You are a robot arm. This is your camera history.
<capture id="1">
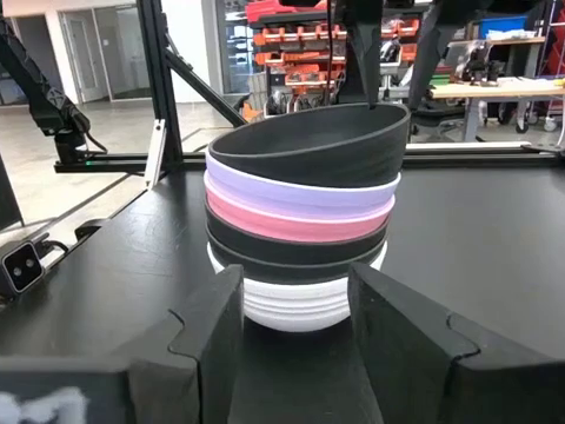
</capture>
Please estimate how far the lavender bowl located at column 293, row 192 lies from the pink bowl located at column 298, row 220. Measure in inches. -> About 0.8in, straight-line.
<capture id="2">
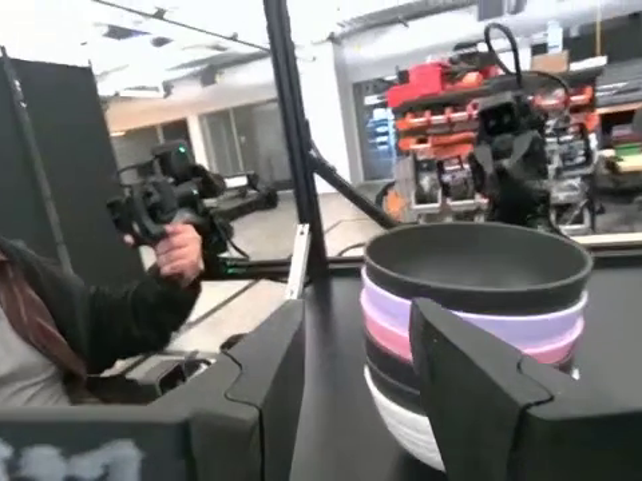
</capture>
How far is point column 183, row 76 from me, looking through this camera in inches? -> 191.0in.
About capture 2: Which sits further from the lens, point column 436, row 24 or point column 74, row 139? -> Point column 436, row 24 sits farther back.
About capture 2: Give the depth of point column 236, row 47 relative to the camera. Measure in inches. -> Somewhere near 187.6in.
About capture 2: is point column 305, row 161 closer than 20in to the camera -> no
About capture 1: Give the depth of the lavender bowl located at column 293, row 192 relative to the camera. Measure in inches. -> It's roughly 9.2in from the lens.
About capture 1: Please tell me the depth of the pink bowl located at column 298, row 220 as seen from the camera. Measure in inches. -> It's 9.6in away.
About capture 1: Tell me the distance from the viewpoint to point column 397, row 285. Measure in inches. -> It's 3.5in away.
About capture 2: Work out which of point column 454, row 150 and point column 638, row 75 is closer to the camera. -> That's point column 454, row 150.
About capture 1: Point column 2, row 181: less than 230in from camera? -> yes
